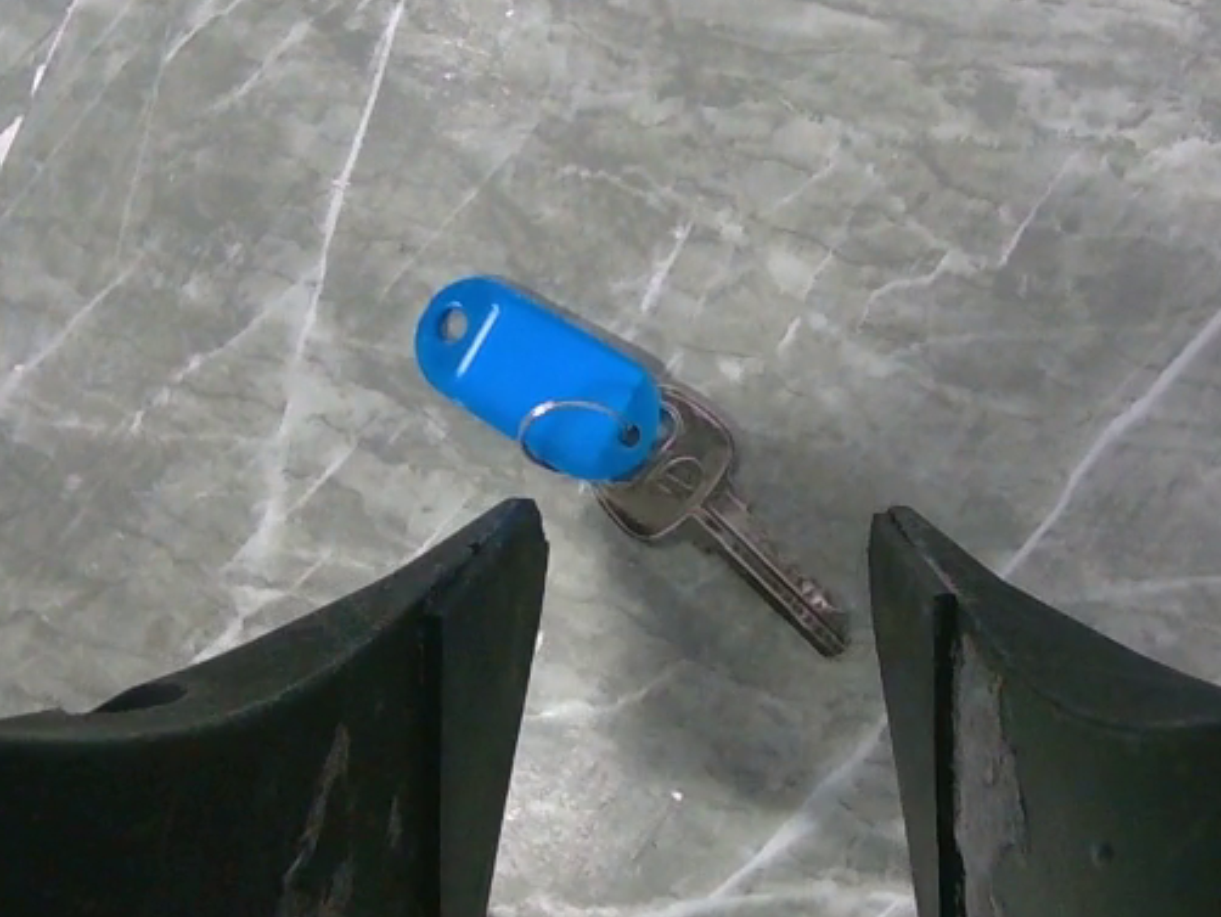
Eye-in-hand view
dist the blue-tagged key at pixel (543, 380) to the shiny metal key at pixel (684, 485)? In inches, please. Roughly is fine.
1 in

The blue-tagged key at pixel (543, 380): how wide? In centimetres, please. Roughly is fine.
2 cm

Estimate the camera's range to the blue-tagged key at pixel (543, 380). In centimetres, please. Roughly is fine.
16 cm

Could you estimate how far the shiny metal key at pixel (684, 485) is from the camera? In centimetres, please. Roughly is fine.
16 cm

